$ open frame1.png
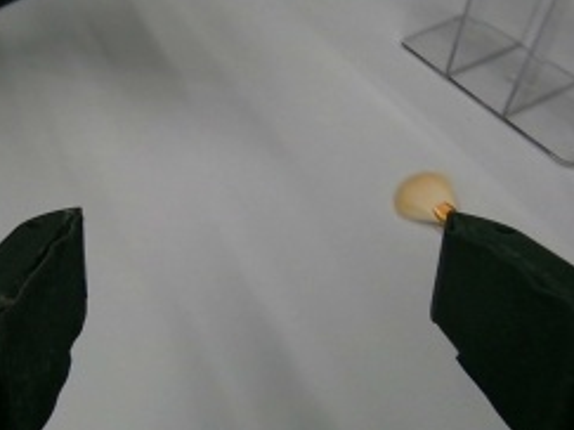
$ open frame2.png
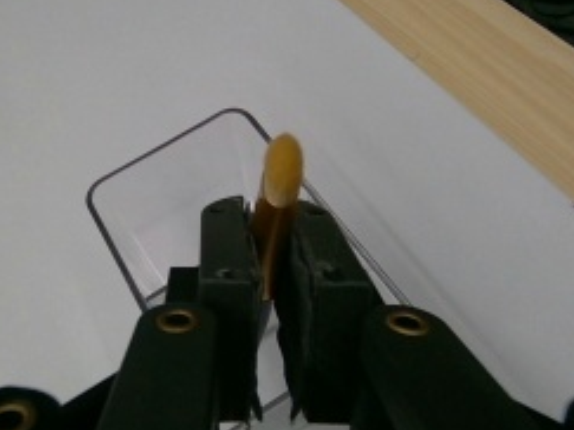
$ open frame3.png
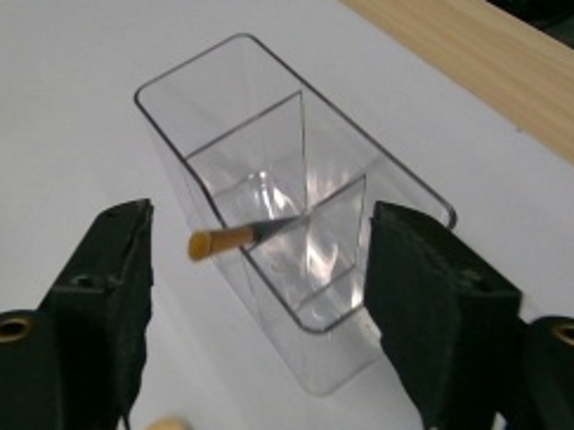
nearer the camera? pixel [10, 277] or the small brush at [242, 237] small brush at [242, 237]
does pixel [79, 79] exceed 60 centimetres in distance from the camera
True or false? False.
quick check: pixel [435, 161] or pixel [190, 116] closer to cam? pixel [190, 116]
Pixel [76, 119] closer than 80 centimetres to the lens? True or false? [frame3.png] True.
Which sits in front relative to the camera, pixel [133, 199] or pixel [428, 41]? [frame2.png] pixel [133, 199]
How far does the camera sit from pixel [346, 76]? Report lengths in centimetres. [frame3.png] 35.5
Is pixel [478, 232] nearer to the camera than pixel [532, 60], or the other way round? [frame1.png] pixel [478, 232]
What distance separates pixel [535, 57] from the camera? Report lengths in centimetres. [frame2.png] 34.2
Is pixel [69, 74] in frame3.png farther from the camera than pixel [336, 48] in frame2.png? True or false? True.
